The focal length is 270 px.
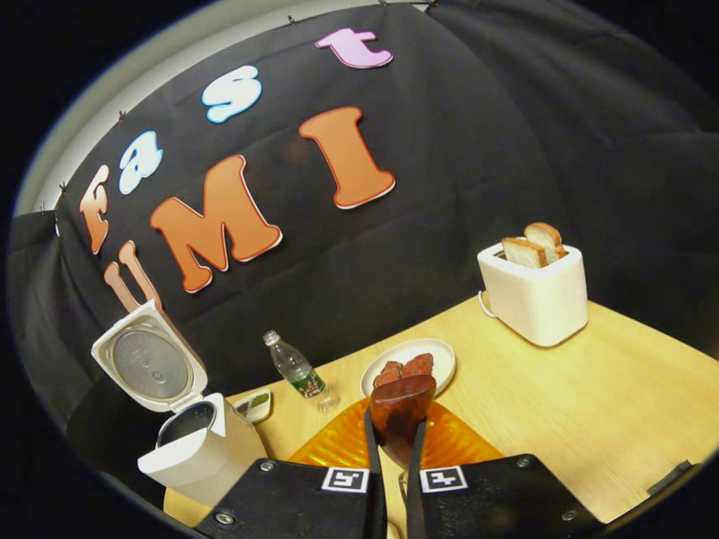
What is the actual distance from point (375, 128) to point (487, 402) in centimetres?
72.7

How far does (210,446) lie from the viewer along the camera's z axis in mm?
239

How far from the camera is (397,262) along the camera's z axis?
689 millimetres

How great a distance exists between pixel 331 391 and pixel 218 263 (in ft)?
1.59

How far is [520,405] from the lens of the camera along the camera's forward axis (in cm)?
28.5

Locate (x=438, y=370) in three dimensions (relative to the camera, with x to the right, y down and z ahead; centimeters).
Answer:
(15.1, 22.7, 46.7)

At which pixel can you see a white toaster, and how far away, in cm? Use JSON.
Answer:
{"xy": [536, 295], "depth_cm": 32.7}

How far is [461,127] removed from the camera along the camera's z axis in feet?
1.93

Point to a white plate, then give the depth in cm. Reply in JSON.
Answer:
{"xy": [439, 353], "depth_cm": 51.1}

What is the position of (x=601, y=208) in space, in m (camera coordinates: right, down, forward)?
(0.629, -0.199, 0.457)

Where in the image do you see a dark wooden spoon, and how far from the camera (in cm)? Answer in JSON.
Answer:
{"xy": [402, 405], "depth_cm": 9.9}

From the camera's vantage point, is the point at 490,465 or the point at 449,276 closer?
the point at 490,465

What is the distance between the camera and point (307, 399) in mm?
495

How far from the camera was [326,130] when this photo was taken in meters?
0.60

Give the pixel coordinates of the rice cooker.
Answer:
(205, 455)

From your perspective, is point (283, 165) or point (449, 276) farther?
point (449, 276)

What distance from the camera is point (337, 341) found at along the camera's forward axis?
29.17 inches

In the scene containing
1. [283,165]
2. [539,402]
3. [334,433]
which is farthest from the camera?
[283,165]

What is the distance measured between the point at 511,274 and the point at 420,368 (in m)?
0.28

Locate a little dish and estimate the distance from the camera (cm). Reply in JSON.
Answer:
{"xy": [256, 405], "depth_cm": 61.3}

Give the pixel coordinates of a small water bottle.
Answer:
[296, 373]

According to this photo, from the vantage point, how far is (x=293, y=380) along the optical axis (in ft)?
1.58

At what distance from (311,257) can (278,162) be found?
0.999 ft
